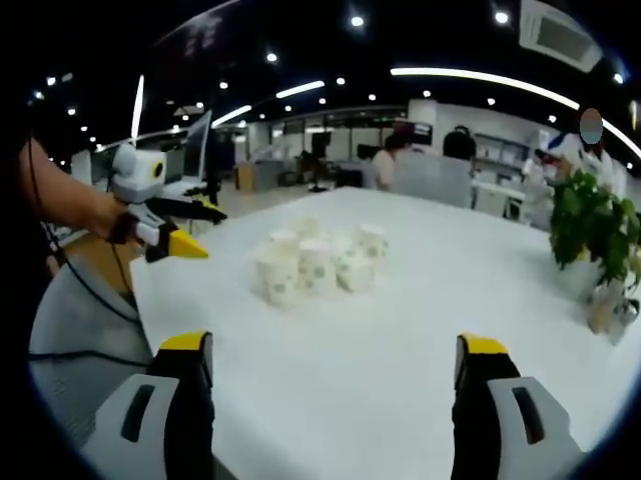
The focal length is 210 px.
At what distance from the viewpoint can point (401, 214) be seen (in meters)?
0.790

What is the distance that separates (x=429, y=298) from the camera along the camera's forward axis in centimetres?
33.0

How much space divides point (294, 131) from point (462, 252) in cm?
564.4

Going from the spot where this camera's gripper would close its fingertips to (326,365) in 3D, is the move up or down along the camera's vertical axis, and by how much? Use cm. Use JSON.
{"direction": "down", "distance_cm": 8.8}

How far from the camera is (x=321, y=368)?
0.216 metres

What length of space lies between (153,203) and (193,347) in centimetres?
26.6

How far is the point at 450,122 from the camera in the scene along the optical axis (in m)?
3.758

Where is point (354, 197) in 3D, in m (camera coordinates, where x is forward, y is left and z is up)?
(1.042, -0.115, 0.228)

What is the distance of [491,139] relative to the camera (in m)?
3.249

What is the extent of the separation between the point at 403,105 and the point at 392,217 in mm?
5093

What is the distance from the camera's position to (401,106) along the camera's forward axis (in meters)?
4.297

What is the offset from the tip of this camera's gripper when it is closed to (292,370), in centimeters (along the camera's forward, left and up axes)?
(8.4, 5.5, -9.2)

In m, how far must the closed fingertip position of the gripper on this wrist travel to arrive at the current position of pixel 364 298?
0.217

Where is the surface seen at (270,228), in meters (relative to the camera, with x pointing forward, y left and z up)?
(0.633, 0.184, 0.045)

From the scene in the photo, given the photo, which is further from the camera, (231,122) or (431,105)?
(231,122)

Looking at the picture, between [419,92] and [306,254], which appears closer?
[306,254]

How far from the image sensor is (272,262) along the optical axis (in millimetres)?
296

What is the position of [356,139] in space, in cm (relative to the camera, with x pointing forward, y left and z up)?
(495.7, -63.9, 265.4)

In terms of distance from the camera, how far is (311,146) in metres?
4.717

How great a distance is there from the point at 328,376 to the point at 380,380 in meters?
0.059

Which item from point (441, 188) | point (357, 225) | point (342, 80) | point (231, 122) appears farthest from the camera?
point (231, 122)

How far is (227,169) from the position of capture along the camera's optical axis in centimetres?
494.6

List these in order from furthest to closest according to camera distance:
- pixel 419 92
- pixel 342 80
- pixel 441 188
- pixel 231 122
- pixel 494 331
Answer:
pixel 231 122 → pixel 419 92 → pixel 342 80 → pixel 441 188 → pixel 494 331

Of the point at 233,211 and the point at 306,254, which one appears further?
the point at 233,211

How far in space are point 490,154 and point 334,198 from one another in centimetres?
452.3

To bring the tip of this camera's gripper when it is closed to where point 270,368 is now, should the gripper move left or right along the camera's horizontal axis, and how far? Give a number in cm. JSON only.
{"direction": "left", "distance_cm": 8.2}

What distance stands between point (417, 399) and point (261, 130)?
19.859 ft
